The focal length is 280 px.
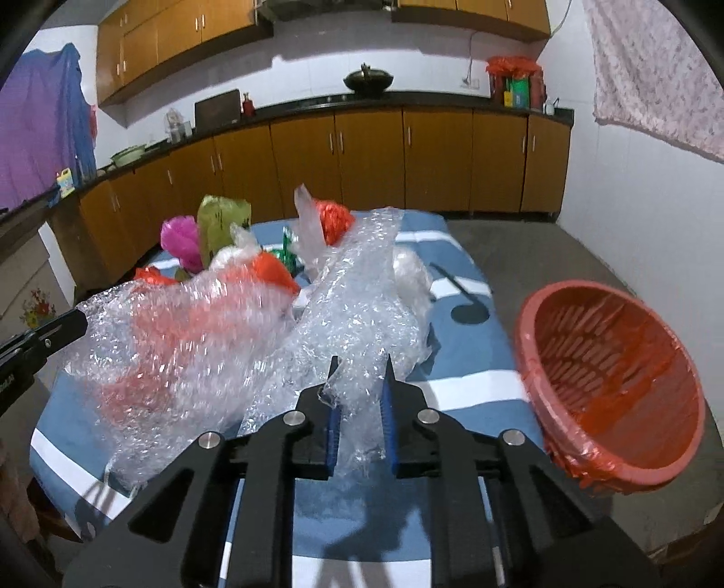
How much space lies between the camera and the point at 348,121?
4.339 ft

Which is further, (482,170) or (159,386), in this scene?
(482,170)

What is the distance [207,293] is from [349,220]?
215mm

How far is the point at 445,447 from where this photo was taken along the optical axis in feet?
0.205

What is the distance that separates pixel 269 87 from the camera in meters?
1.568

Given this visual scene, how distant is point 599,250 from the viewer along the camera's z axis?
121.6cm

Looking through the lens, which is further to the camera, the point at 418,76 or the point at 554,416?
the point at 418,76

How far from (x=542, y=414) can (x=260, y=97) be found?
2311mm

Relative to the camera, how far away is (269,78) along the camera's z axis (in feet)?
5.013

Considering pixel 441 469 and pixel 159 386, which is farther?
pixel 159 386

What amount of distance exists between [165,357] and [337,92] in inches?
82.73

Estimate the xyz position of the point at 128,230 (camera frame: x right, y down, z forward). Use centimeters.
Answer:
(-162.8, -44.2, 140.2)

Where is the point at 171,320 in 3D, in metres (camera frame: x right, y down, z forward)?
(-0.131, 0.018, 0.159)

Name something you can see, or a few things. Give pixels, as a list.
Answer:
- purple cloth [41, 131]

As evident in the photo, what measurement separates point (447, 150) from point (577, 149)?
0.921m

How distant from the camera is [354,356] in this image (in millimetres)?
114

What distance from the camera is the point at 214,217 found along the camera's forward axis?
0.902ft

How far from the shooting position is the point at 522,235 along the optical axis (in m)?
1.481
